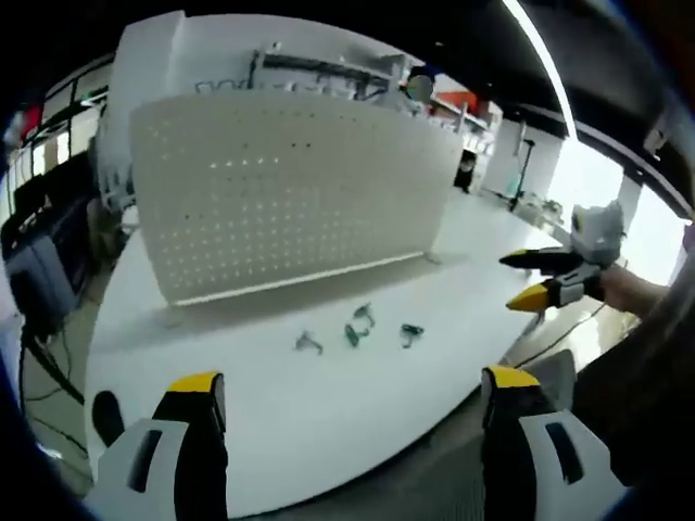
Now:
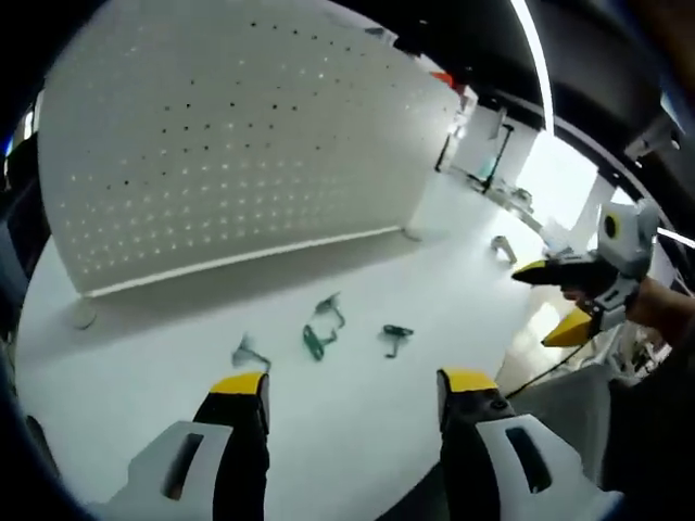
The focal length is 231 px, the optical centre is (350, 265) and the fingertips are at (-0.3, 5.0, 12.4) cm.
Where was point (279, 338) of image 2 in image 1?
[328, 332]
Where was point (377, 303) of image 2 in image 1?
[402, 310]
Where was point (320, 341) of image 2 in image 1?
[357, 334]
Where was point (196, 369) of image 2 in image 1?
[263, 355]
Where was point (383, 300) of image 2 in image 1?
[405, 308]
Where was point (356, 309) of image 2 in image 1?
[384, 314]
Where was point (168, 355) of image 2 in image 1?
[245, 343]
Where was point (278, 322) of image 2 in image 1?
[327, 322]
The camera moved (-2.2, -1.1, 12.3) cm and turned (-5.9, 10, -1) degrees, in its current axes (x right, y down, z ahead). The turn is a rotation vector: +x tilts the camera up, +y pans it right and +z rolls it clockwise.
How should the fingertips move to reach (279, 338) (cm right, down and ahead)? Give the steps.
In image 1: (328, 332)
Lens distortion: small
Without the rotation = (328, 332) rotated by (5.9, -10, 1) degrees = (286, 308)
Shift in y = 308 − 338 = -30 px
Pixels from centre = 308 − 265 = 43 px
Depth = (focal length × move down − pixels from centre × move ahead) ÷ shift = (231 × (-1.1) − 43 × 12.3) ÷ (-30) = (-254.1 − 528.9) ÷ (-30) = -783 ÷ (-30) = 26.1 cm
Right of the camera ≈ -8.6 cm
Down from the camera ≈ 8.8 cm
From the fingertips = (right, down, depth) − fingertips = (-8.6, 8.8, 26.1) − (-0.3, 5.0, 12.4) = (-8.3, 3.8, 13.7) cm
Would the fingertips close on that exact spot? no
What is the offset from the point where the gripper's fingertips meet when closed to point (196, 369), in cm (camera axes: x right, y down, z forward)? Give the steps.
In image 1: (263, 355)
Lens distortion: too large to triangulate
Estimated depth ≈ 18.7 cm
Right of the camera ≈ -16.5 cm
Down from the camera ≈ 11.1 cm
From the fingertips = (right, down, depth) − fingertips = (-16.5, 11.1, 18.7) − (-0.3, 5.0, 12.4) = (-16.2, 6.1, 6.3) cm
Would the fingertips close on that exact spot? no
